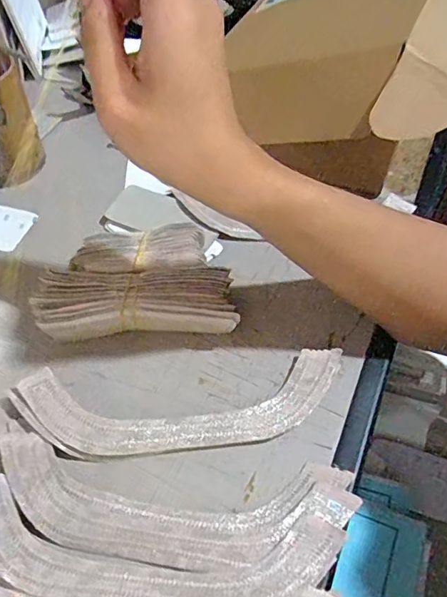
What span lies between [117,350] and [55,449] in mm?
86

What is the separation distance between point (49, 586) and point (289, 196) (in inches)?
10.06

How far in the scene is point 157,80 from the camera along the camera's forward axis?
241mm

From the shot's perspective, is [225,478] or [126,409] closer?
[225,478]

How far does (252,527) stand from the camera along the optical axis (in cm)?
28.4

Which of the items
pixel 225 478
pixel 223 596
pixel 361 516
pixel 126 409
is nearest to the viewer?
pixel 223 596

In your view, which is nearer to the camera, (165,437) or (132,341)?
(165,437)

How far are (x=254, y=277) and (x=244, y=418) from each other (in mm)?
133

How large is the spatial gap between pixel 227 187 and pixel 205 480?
7.00 inches

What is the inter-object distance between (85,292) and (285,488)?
0.20 metres

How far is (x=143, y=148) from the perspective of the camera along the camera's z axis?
0.26 metres

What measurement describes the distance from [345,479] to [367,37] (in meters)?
0.65

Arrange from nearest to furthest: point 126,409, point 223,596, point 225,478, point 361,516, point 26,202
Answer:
point 223,596 → point 225,478 → point 126,409 → point 361,516 → point 26,202

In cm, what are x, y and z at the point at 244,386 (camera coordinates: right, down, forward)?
(1.5, 6.2, 34.8)

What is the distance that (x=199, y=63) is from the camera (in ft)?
0.80

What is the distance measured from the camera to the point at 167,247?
0.39 m

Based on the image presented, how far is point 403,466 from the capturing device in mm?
427

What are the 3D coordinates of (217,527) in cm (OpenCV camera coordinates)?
(-0.3, 13.3, 28.5)

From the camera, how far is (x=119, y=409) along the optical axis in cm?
33.8

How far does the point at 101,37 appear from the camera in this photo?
24.4 centimetres

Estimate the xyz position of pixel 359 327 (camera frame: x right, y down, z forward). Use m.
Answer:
(0.103, 0.022, 0.374)

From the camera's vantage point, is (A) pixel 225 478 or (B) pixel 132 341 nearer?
(A) pixel 225 478

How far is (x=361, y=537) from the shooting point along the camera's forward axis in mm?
372
